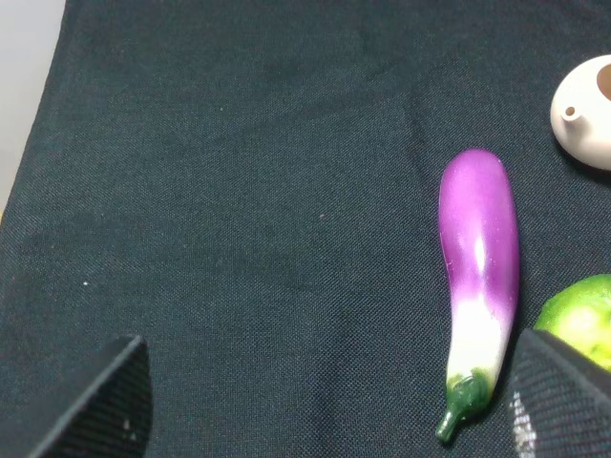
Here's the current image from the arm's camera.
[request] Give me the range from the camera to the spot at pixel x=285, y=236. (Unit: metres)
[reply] around 0.413 m
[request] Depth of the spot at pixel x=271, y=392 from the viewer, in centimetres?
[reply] around 35.5 cm
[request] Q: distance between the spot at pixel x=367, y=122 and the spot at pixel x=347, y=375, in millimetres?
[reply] around 207 mm
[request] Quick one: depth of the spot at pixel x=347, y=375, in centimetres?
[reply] around 36.0 cm
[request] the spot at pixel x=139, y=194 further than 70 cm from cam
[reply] no
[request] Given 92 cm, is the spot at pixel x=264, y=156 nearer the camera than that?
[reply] yes
